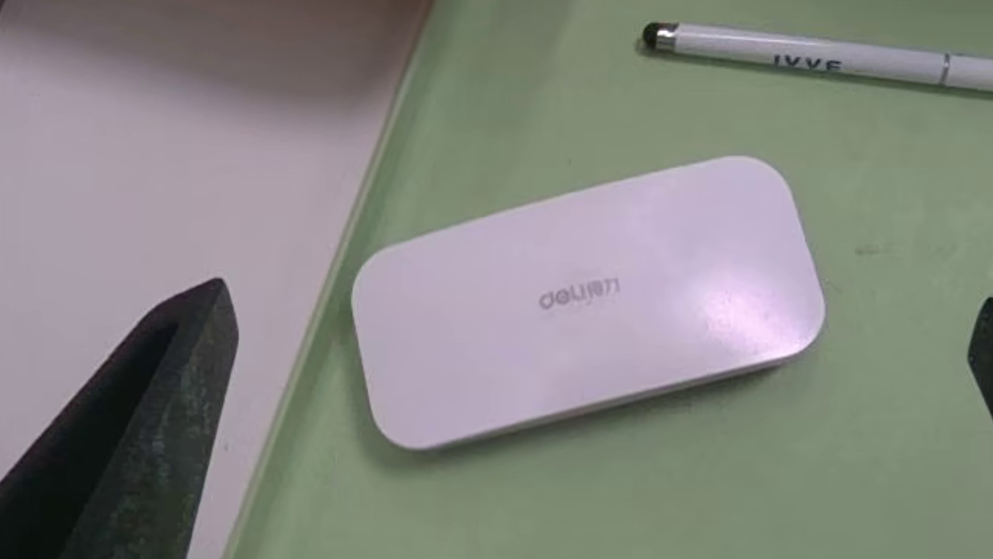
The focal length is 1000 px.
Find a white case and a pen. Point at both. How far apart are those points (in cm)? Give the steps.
White case: at (619, 293), depth ~ 27.4 cm
Pen: at (947, 70), depth ~ 29.6 cm
Offset in the image plane ~ 12.1 cm
Depth offset = 29.6 - 27.4 = 2.2 cm
Distance = sqrt(offset in the image plane**2 + depth offset**2) = sqrt(12.1**2 + 2.2**2) = 12.3 cm
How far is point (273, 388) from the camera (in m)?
0.32
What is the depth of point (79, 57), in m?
0.36
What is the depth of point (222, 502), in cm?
31.6
